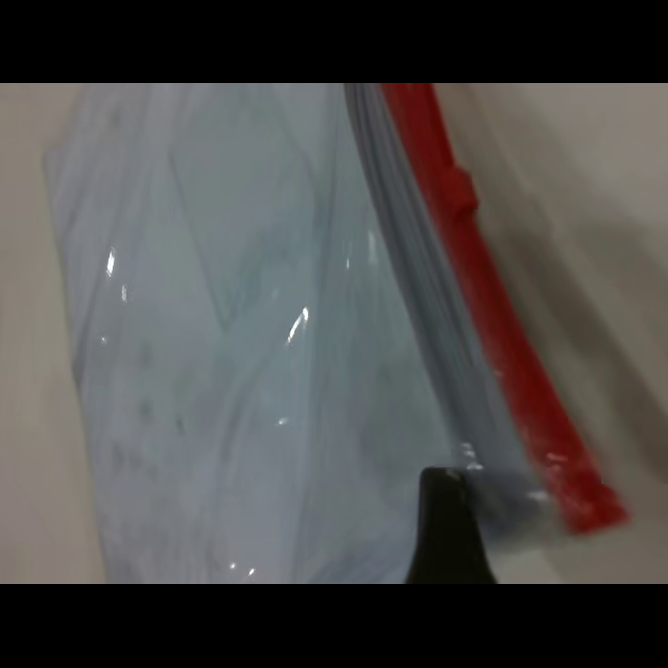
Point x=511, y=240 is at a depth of 15.2 centimetres.
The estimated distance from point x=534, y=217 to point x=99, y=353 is 22.7 centimetres.
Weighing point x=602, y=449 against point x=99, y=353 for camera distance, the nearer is point x=602, y=449.
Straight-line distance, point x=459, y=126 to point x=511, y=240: 3.5 centimetres.
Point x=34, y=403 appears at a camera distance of 35.6 centimetres.
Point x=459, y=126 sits 16.4 centimetres from the camera.
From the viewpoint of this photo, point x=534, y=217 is 14.7 centimetres away.
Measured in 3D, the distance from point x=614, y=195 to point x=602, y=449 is 5.4 centimetres.
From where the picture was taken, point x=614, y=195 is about 13.4 centimetres away.
